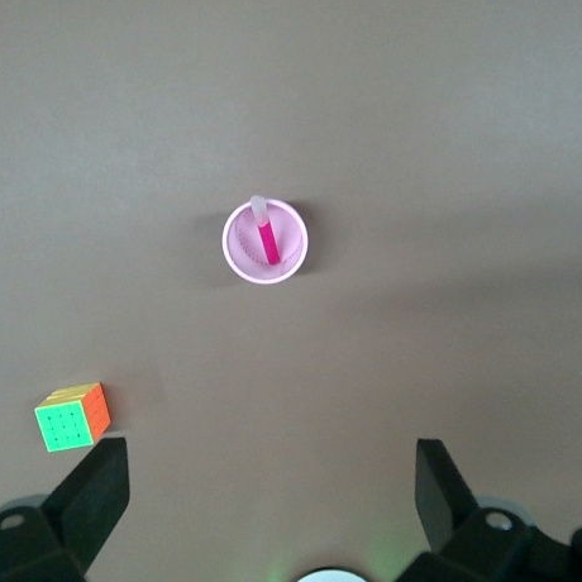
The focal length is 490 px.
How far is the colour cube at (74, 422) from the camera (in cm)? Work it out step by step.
True size: about 7.7 cm
Edges: (66, 387), (79, 445)
Size in the image = sqrt((79 - 66)^2 + (445 - 387)^2) = 59 px
Distance from the camera = focal length * true size / size in the image = 490 * 7.7 / 59 = 63.9 cm
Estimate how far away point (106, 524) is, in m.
0.13
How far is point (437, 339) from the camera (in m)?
0.64
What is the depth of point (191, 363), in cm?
64.3
